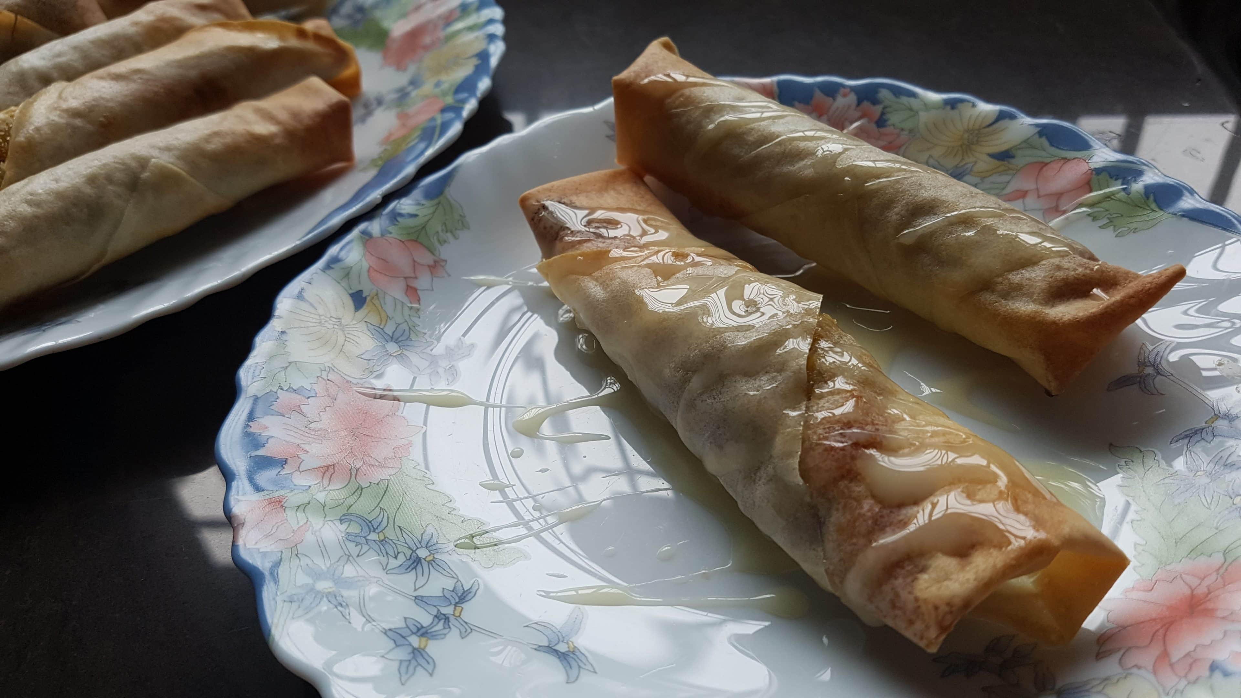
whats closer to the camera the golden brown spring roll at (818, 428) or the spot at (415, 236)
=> golden brown spring roll at (818, 428)
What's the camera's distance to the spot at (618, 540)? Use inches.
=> 7.3
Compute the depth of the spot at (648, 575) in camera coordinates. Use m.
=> 0.180
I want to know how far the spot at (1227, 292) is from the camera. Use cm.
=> 20.2
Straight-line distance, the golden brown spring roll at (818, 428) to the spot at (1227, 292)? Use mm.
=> 89
